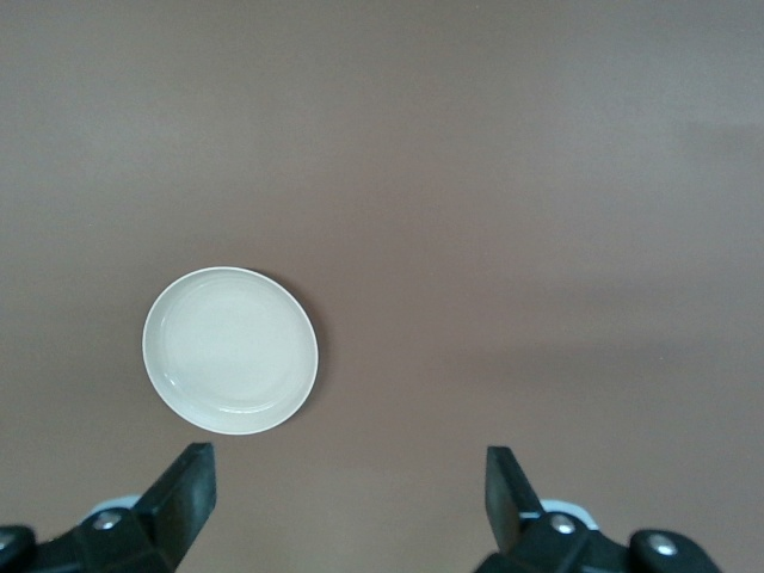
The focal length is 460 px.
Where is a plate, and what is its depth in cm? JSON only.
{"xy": [229, 340], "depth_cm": 53.5}
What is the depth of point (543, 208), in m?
0.502
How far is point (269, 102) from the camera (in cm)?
48.5
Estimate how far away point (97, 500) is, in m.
0.586
